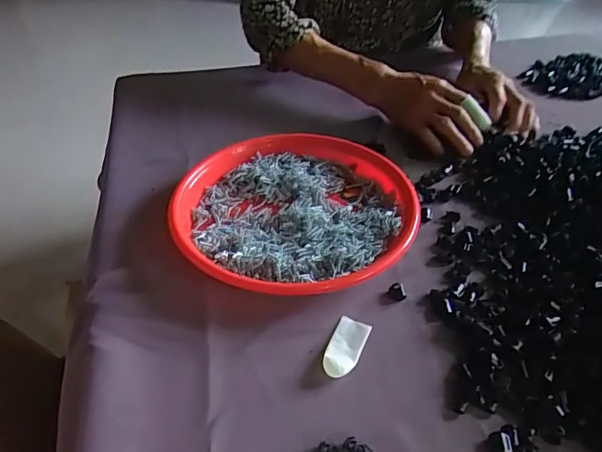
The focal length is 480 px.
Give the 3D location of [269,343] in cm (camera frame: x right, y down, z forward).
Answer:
(-2.5, 9.4, 38.7)

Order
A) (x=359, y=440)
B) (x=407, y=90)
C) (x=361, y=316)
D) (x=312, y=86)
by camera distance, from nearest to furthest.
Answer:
1. (x=359, y=440)
2. (x=361, y=316)
3. (x=407, y=90)
4. (x=312, y=86)

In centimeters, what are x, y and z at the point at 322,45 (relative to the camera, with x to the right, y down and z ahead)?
(2.9, -23.9, 64.3)

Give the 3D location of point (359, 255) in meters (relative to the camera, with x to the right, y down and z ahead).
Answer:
(0.052, 0.027, 0.429)

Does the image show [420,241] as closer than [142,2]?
Yes

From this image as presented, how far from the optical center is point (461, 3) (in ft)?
2.303

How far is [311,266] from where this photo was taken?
0.428m

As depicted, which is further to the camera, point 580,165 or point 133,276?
point 580,165

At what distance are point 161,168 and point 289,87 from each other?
9.14 inches

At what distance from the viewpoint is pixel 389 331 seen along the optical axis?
0.395 m

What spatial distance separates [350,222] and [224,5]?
2.240m

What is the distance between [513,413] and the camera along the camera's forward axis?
1.102 ft

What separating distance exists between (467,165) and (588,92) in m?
0.266

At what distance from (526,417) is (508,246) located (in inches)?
6.58

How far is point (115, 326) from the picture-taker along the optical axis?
39.5 centimetres

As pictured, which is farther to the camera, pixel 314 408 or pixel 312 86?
pixel 312 86

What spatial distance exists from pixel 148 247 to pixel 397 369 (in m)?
0.257

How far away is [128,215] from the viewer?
50.6cm

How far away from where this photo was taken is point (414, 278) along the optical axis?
434mm

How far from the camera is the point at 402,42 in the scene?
779mm

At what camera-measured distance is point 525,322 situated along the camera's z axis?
372 mm

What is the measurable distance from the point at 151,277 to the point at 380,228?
0.216 meters

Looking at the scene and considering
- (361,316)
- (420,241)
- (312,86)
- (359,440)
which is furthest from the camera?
(312,86)
